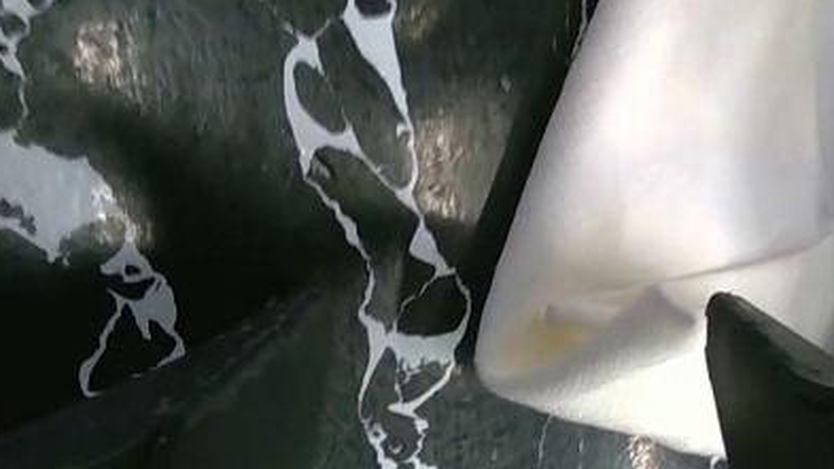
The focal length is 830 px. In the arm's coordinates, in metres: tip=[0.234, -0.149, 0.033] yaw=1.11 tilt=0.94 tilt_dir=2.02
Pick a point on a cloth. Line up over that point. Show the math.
Cloth: pixel (820, 113)
Spot straight below the gripper: (437, 280)
Gap right in the picture ≈ 0.131 m
Gap up in the picture ≈ 0.031 m
Picture right, in the arm's axes = (cos(yaw), sin(yaw)) = (cos(1.11), sin(1.11)) = (0.445, 0.896)
Picture up, in the arm's axes = (-sin(yaw), cos(yaw)) = (-0.896, 0.445)
Move = gap right × picture right + gap up × picture up = 0.131 × (0.445, 0.896) + 0.031 × (-0.896, 0.445) = (0.031, 0.131) m
Target = tip + move = (0.234, -0.149) + (0.031, 0.131) = (0.265, -0.018) m
Distance to move = √(0.031² + 0.131²) = 0.135 m
Lined up before moving (within 0.02 m)? 0.135 ≥ 0.02, so no
